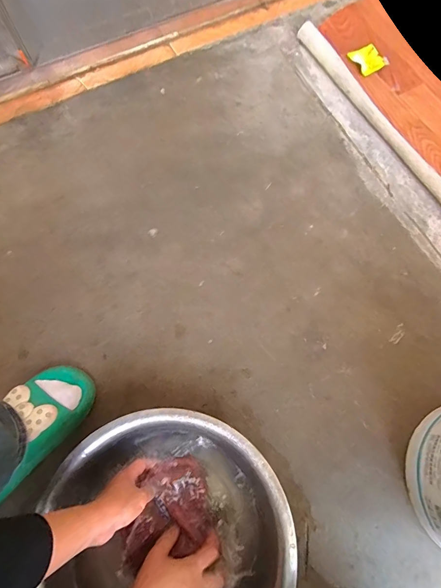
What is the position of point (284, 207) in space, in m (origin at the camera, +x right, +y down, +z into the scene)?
(0.137, -0.185, 0.710)

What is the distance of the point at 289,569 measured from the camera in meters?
0.406

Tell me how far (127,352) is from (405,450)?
519 mm

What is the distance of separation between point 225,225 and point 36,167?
1.444ft

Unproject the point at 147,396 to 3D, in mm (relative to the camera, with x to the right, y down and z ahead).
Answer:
(-131, 183, 569)

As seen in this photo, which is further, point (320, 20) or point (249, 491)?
point (320, 20)

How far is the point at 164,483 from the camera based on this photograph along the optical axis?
48.9 centimetres

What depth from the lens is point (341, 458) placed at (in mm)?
547

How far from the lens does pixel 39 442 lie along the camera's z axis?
1.643 ft

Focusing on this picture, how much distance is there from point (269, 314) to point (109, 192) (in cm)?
42.3

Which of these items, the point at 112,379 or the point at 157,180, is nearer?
the point at 112,379

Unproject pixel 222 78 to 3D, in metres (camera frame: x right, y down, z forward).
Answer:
(0.005, -0.529, 0.826)

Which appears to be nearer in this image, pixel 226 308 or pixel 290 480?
pixel 290 480

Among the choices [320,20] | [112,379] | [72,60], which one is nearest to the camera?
[112,379]

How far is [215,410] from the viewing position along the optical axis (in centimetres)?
57.2

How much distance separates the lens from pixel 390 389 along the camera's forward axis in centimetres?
58.6

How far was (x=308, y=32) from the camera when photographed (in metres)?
0.837

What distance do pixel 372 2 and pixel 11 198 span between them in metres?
1.061

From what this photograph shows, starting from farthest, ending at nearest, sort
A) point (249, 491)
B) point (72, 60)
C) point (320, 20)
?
point (320, 20) → point (72, 60) → point (249, 491)

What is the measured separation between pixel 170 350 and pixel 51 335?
228 mm

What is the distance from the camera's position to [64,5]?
70.0 cm

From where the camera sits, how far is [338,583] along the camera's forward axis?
0.493 meters

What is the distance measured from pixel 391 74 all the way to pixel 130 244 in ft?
2.493
